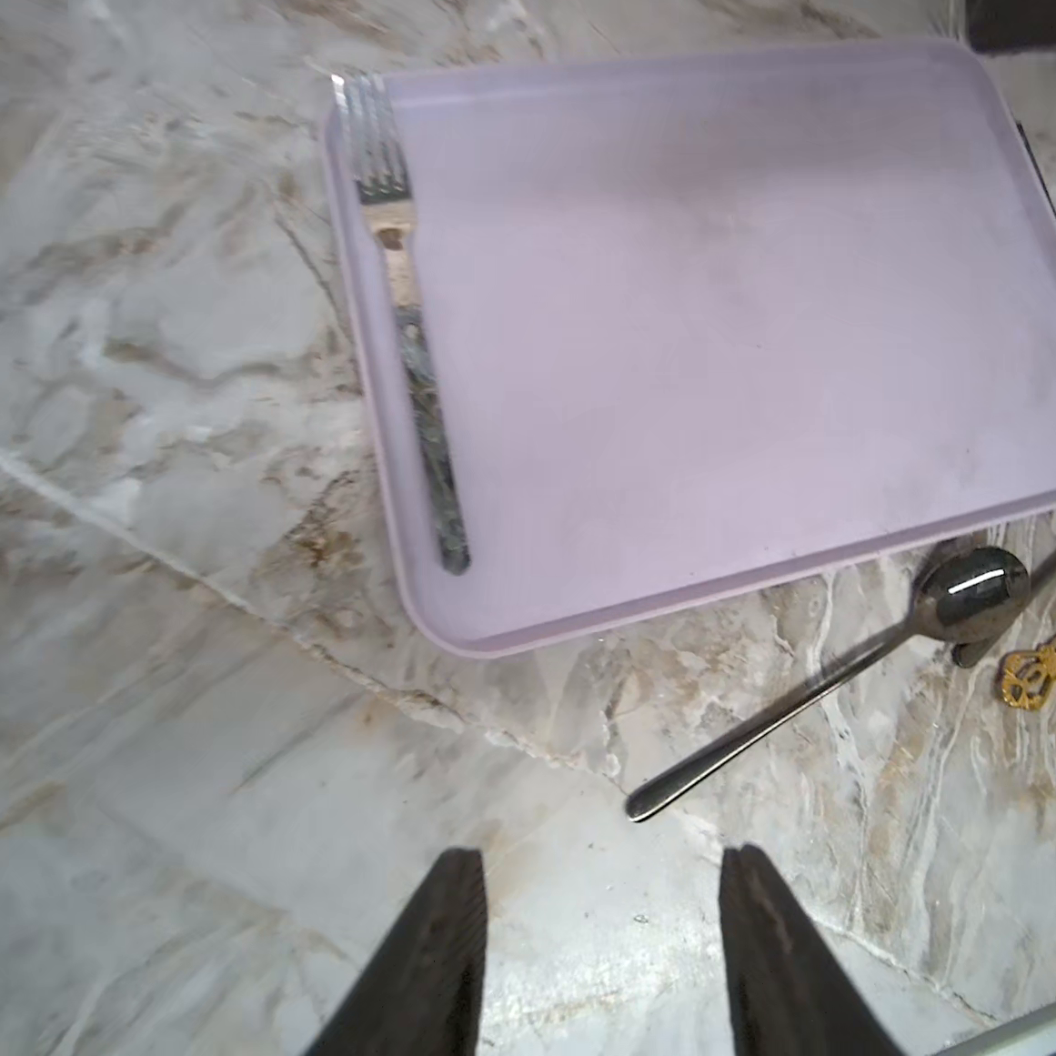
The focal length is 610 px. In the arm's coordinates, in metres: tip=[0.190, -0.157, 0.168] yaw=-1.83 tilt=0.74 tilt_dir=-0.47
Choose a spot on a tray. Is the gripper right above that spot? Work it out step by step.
Tray: pixel (740, 343)
Spot straight below the gripper: (541, 761)
Error right in the image ≈ 0.090 m
Error up in the image ≈ 0.176 m
Image right, in the arm's axes = (cos(yaw), sin(yaw)) = (cos(-1.83), sin(-1.83)) = (-0.256, -0.967)
Image up, in the arm's axes = (-sin(yaw), cos(yaw)) = (0.967, -0.256)
Move = error right × image right + error up × image up = 0.090 × (-0.256, -0.967) + 0.176 × (0.967, -0.256) = (0.147, -0.132) m
Target = tip + move = (0.190, -0.157) + (0.147, -0.132) = (0.337, -0.289) m
Length of the move = √(0.147² + (-0.132)²) = 0.198 m
Lined up (within 0.02 m)? 0.198 ≥ 0.02, so no
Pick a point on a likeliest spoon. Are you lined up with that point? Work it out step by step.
Likeliest spoon: pixel (816, 692)
Spot straight below the gripper: (541, 761)
Error right in the image ≈ 0.118 m
Error up in the image ≈ 0.024 m
Image right, in the arm's axes = (cos(yaw), sin(yaw)) = (cos(-1.83), sin(-1.83)) = (-0.256, -0.967)
Image up, in the arm's axes = (-sin(yaw), cos(yaw)) = (0.967, -0.256)
Move = error right × image right + error up × image up = 0.118 × (-0.256, -0.967) + 0.024 × (0.967, -0.256) = (-0.007, -0.120) m
Target = tip + move = (0.190, -0.157) + (-0.007, -0.120) = (0.183, -0.277) m
Length of the move = √((-0.007)² + (-0.120)²) = 0.120 m
Lined up (within 0.02 m)? 0.120 ≥ 0.02, so no
